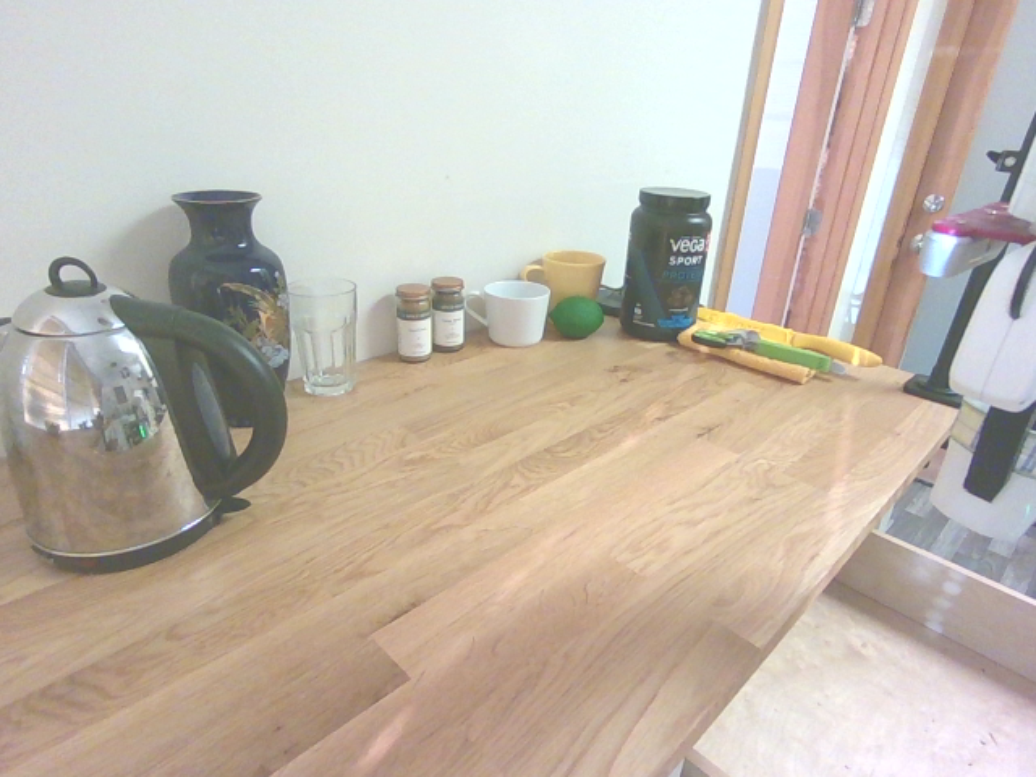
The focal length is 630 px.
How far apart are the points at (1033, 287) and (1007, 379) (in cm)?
4.5
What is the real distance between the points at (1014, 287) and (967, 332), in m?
0.03
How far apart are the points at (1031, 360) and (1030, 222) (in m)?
0.09
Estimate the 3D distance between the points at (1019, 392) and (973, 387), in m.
0.02
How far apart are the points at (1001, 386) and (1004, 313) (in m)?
0.04
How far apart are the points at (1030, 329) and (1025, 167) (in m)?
0.11
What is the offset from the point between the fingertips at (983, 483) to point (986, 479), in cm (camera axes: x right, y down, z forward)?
-0.5, -0.4, -1.0
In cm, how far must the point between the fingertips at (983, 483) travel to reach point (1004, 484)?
1.5
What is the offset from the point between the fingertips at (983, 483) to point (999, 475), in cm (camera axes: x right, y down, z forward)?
-0.3, -0.8, -1.8
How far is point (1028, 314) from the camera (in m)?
0.30
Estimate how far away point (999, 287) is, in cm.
30.4
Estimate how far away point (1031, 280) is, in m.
0.29
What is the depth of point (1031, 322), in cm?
29.6
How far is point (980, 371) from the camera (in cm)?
31.5
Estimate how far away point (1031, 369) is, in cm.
29.9
